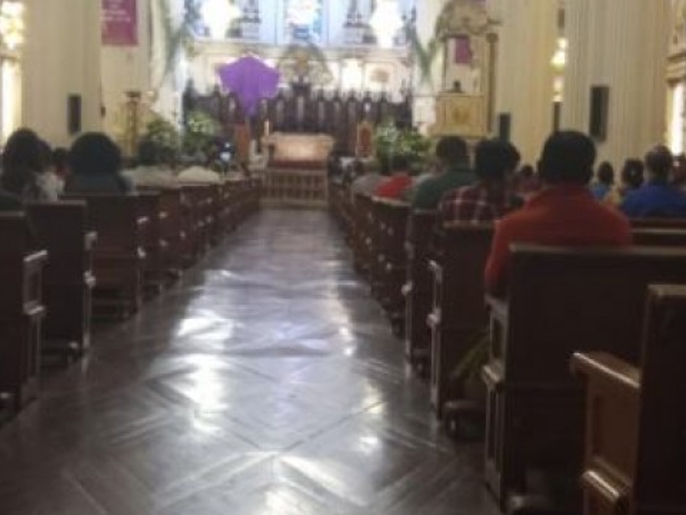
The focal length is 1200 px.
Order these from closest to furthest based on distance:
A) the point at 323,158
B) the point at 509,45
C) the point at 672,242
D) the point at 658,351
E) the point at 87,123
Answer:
the point at 658,351, the point at 672,242, the point at 87,123, the point at 509,45, the point at 323,158

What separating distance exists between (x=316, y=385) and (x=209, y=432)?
1.30 m

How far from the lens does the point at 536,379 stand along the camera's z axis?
172 inches

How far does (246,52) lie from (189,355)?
116ft

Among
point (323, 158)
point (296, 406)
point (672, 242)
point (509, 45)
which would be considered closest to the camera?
point (672, 242)

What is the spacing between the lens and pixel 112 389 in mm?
6414

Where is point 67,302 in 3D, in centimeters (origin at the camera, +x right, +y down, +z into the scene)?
(-171, 28, 742)

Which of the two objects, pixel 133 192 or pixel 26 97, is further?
pixel 26 97

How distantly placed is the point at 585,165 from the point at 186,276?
841 cm

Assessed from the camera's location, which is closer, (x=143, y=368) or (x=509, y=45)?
(x=143, y=368)

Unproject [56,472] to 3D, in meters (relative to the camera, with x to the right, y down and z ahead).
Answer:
(-1.13, 0.85, 4.74)

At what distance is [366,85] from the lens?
42.9m

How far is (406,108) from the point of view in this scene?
126ft

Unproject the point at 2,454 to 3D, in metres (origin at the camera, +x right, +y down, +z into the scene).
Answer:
(-1.43, 0.82, 5.02)

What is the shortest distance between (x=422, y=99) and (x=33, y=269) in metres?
26.0

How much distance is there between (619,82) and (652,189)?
7.50m

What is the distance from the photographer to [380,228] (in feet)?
34.0

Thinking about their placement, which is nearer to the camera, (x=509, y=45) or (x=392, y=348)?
(x=392, y=348)

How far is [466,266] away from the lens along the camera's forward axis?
579 cm

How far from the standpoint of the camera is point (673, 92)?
90.7ft

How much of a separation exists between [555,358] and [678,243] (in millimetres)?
1029

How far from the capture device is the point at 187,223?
13.4 meters

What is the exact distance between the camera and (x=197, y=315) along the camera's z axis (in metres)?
9.42
